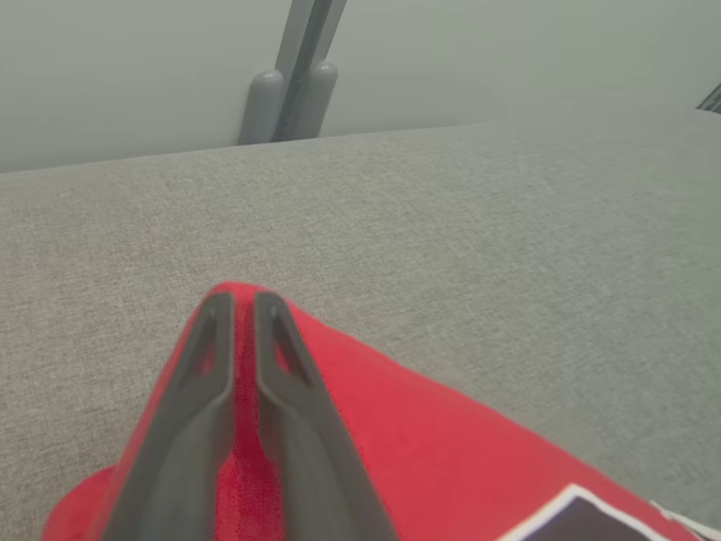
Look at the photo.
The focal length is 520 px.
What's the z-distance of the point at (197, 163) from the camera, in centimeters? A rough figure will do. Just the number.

27

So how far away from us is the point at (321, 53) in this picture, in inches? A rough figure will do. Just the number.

24

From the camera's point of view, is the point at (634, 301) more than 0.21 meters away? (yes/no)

yes

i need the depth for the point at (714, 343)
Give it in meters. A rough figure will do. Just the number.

0.30

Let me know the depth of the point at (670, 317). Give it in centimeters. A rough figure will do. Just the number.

30

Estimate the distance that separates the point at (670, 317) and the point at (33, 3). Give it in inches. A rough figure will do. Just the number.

19

